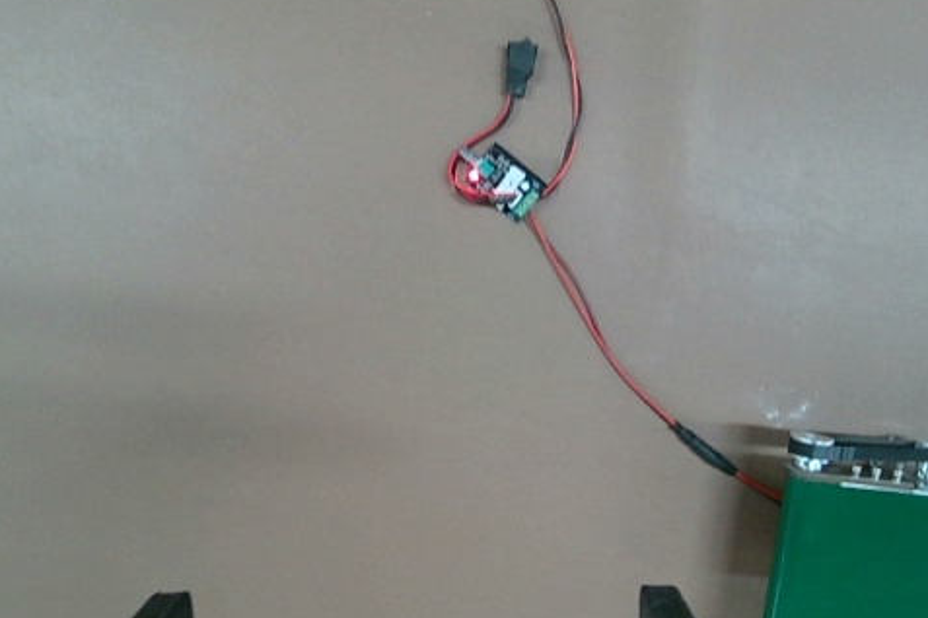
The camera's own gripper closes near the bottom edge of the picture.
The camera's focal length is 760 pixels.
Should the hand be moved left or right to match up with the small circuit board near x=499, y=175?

right

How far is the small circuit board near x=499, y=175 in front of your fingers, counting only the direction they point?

38.2 centimetres

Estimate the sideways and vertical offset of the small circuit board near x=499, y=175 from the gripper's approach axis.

right 3.1 centimetres, then up 13.2 centimetres

